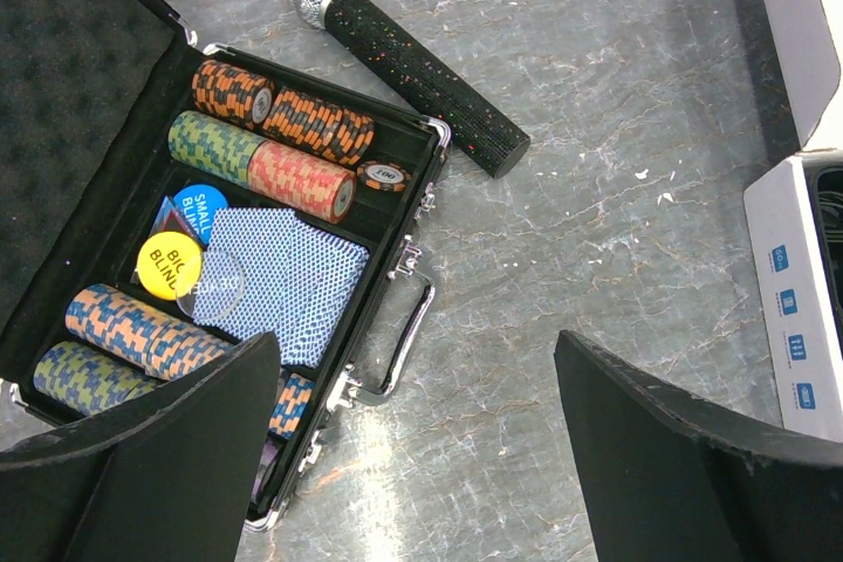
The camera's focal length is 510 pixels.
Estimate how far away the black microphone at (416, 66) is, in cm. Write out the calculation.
Actual span: about 3.8 cm
Endpoints: (396, 91), (430, 51)
Span in pixels = sqrt((430 - 396)^2 + (91 - 51)^2) = 52 px
Depth = focal length * actual span / span in pixels = 510 * 3.8 / 52 = 37.3 cm
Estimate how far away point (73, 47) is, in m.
0.336
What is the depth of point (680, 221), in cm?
37.0
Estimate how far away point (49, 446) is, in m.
0.072
